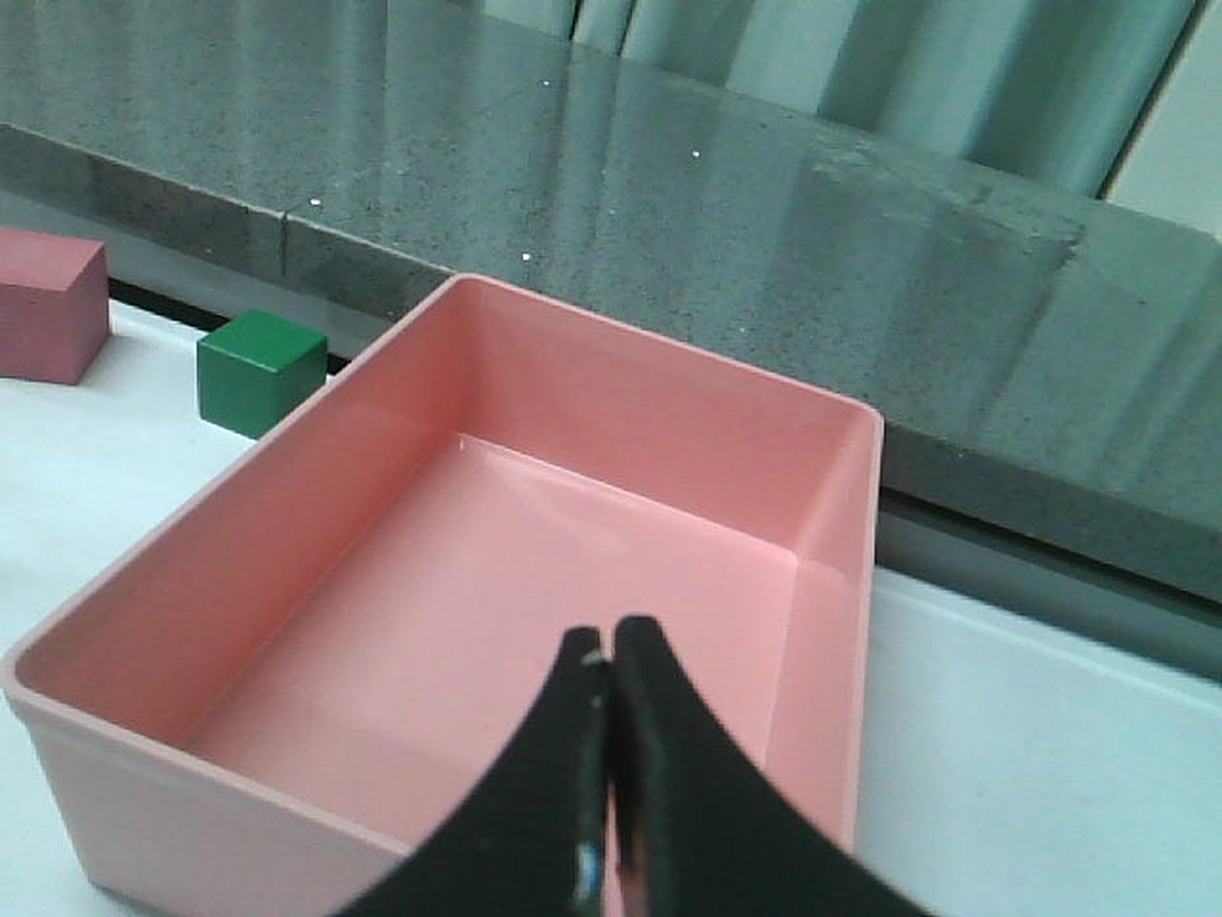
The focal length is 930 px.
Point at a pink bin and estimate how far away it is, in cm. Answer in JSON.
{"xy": [273, 696], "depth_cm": 37.2}
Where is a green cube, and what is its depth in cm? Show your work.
Position in the image: (260, 363)
Opposite edges: (235, 431), (276, 318)
Span in pixels = sqrt((276 - 235)^2 + (431 - 318)^2) = 120 px
True span ≈ 6.6 cm
Distance = focal length * true span / span in pixels = 930 * 6.6 / 120 = 51.1 cm
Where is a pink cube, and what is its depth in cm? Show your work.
Position in the image: (52, 276)
Opposite edges: (55, 235), (55, 381)
Span in pixels = 381 - 235 = 146 px
True span ≈ 8.2 cm
Distance = focal length * true span / span in pixels = 930 * 8.2 / 146 = 52.2 cm
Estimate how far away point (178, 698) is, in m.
0.338
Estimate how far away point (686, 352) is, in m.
0.479
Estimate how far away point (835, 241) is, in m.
0.705
